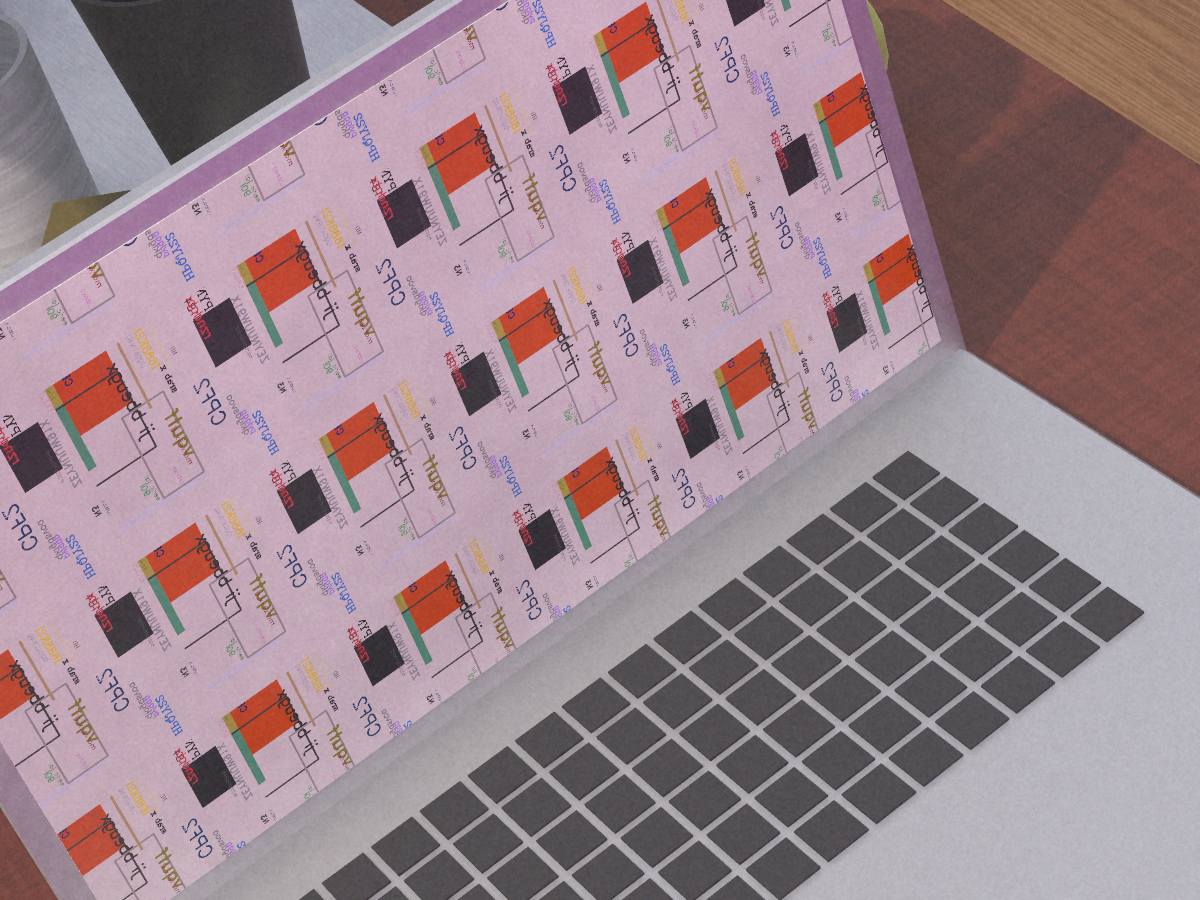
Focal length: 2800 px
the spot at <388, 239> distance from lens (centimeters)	82.1
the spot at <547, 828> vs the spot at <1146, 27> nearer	spot at <547, 828>
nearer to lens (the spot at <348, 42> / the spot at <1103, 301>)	spot at <1103, 301>
